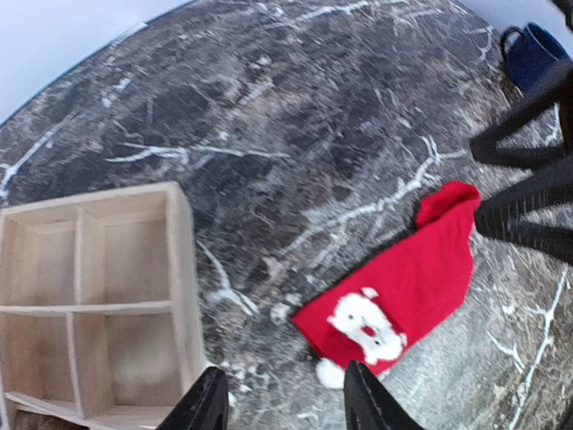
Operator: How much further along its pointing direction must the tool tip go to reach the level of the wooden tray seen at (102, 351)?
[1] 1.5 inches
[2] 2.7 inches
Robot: 2
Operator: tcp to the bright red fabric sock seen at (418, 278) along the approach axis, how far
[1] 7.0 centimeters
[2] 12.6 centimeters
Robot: 2
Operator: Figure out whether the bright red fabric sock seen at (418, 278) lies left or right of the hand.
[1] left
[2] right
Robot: 2
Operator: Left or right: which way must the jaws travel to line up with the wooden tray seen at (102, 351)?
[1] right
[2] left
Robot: 2
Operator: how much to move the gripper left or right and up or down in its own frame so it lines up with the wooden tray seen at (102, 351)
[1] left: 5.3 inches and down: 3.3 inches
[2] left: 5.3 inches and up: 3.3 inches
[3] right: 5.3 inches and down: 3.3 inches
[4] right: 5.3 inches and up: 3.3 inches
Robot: 1
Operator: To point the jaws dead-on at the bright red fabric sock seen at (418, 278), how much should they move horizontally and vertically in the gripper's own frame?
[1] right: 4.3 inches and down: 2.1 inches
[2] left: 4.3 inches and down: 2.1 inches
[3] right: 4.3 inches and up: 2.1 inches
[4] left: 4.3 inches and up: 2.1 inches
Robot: 1
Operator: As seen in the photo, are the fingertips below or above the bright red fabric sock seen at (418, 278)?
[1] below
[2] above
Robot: 1
